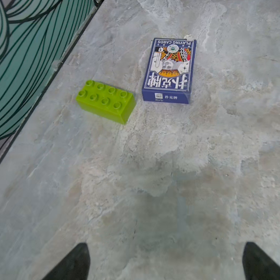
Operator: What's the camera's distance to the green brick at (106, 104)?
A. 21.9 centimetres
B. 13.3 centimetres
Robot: A
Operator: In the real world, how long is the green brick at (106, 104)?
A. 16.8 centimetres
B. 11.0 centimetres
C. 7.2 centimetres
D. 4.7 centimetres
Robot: C
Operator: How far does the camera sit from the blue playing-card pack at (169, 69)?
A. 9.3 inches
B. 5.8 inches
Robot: A
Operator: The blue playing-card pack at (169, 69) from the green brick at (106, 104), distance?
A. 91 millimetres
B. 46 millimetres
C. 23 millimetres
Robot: A
